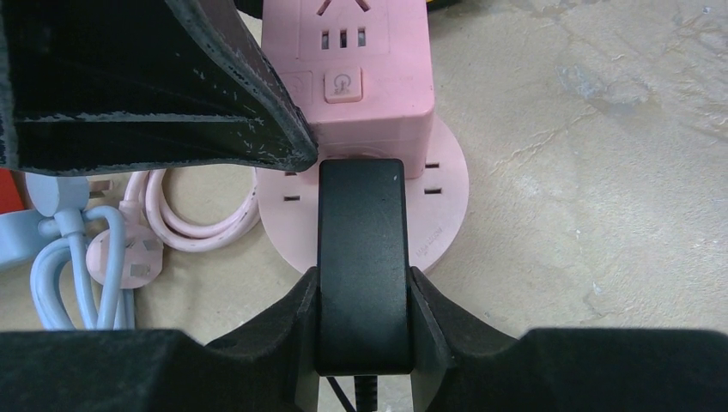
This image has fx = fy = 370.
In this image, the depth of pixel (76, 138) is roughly 9 cm.
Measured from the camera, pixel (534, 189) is 19 cm away.
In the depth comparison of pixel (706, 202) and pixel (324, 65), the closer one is pixel (324, 65).
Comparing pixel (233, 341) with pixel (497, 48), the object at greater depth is pixel (497, 48).
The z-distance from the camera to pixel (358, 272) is 12 cm.
